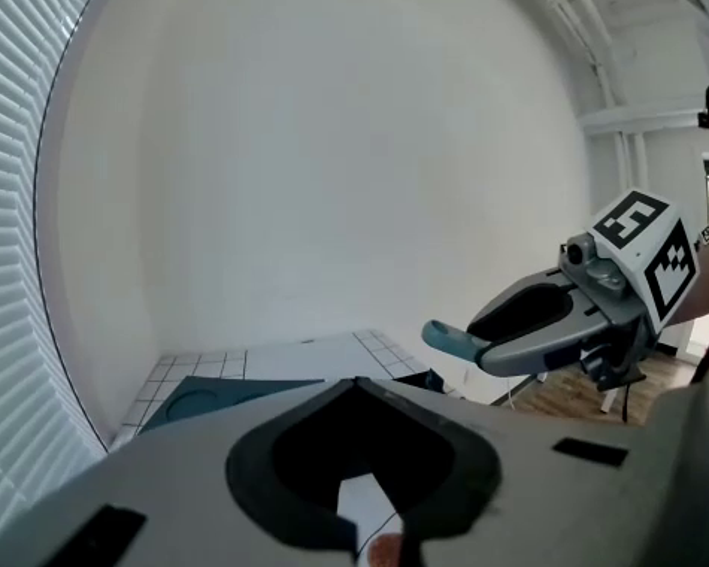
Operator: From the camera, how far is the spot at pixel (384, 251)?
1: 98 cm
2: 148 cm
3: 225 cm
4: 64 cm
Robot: 4
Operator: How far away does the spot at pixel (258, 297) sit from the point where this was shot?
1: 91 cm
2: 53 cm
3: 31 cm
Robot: 2
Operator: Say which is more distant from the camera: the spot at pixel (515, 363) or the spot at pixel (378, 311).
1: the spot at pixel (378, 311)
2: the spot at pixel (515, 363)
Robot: 1
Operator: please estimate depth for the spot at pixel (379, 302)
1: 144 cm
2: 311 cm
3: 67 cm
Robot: 3
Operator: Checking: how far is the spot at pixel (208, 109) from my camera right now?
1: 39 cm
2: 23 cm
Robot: 1
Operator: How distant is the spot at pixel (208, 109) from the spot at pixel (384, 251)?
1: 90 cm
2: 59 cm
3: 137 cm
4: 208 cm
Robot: 2
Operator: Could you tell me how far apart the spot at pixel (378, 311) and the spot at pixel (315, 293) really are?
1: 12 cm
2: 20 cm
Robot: 2
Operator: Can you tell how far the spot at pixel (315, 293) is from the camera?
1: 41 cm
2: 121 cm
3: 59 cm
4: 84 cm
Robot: 3
